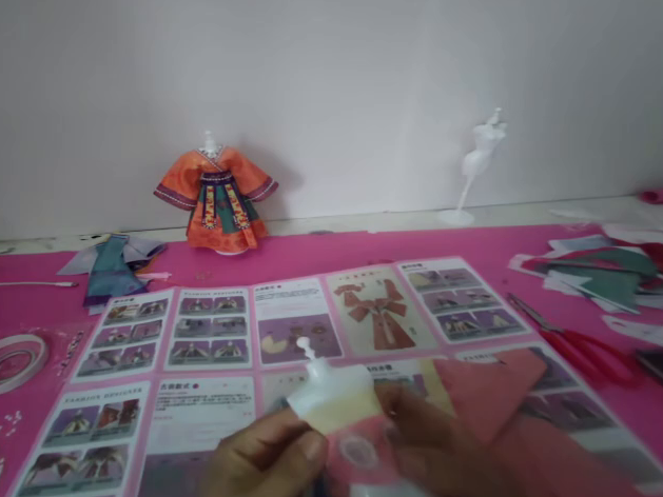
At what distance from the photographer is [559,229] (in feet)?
2.147

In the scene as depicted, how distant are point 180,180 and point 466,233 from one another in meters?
0.503

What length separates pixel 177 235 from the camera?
0.567m

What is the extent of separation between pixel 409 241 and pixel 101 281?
50.8 centimetres

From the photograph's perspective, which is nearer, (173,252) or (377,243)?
(173,252)

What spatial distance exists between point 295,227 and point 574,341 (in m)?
0.424

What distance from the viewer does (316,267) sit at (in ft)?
1.770

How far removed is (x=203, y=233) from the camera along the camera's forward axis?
507 mm

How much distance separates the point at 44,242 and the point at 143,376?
17.76 inches

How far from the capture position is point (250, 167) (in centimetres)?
45.3

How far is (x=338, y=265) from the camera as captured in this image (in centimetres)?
54.1

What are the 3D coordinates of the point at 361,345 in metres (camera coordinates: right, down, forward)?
(0.029, 0.141, 0.416)

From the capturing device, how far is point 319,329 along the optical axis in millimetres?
431

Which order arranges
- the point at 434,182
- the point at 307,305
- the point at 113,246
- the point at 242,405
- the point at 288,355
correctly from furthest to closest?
the point at 434,182 > the point at 113,246 > the point at 307,305 > the point at 288,355 > the point at 242,405

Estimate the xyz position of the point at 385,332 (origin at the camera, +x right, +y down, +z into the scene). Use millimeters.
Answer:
(58, 126, 430)

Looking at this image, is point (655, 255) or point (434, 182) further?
point (434, 182)

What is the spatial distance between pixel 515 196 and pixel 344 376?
663 millimetres

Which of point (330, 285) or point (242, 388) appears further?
point (330, 285)

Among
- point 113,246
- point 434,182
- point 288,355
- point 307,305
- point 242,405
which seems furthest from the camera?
point 434,182

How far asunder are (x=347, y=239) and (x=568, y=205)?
0.472 meters

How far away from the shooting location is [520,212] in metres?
0.720

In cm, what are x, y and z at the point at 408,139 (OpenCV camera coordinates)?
(13.0, -24.7, 56.3)

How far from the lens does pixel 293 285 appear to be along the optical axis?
0.485m
